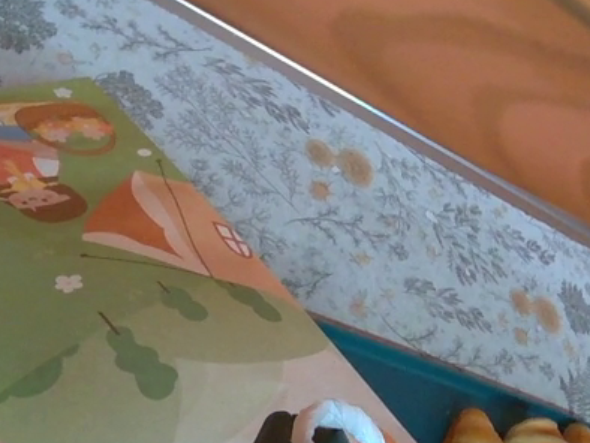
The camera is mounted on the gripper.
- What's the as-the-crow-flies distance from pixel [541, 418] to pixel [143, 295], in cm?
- 42.3cm
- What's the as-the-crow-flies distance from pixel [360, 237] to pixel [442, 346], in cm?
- 11.9cm
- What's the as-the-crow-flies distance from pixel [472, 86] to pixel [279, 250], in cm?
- 28.2cm
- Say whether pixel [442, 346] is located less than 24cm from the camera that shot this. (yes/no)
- no
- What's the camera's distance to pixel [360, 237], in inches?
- 20.0in
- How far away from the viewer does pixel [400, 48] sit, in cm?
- 56.0cm
